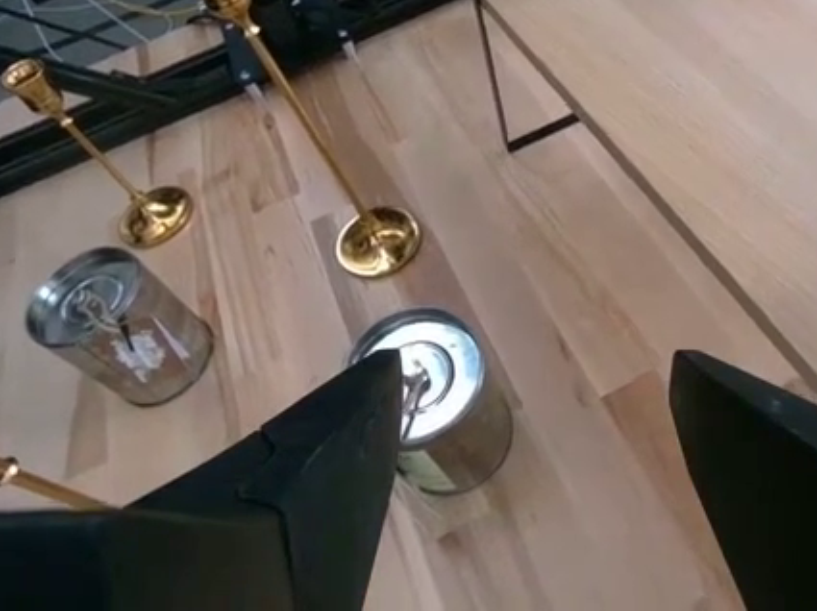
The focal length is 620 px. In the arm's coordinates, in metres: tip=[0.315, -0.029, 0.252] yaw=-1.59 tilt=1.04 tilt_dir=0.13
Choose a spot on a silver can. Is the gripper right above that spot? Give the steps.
Silver can: pixel (106, 319)
Where the gripper would land: below the image
Offset right in the image ≈ -0.290 m
Offset up in the image ≈ 0.153 m
Image right, in the arm's axes = (cos(yaw), sin(yaw)) = (cos(-1.59), sin(-1.59)) = (-0.019, -1.000)
Image up, in the arm's axes = (-sin(yaw), cos(yaw)) = (1.000, -0.019)
Move = offset right × image right + offset up × image up = -0.290 × (-0.019, -1.000) + 0.153 × (1.000, -0.019) = (0.159, 0.287) m
New position = tip + move = (0.315, -0.029) + (0.159, 0.287) = (0.474, 0.258) m
Length of the move = √(0.159² + 0.287²) = 0.328 m
Lined up (within 0.02 m)? 0.328 ≥ 0.02, so no
